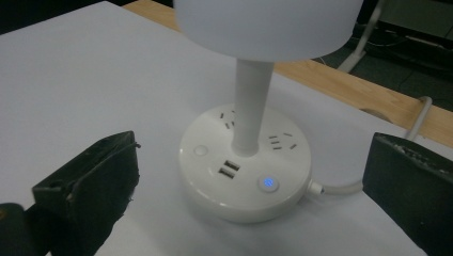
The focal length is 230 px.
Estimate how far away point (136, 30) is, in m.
0.404
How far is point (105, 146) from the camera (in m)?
0.074
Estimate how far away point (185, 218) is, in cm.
19.2
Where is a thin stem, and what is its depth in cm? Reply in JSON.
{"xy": [251, 107], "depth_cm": 15.8}
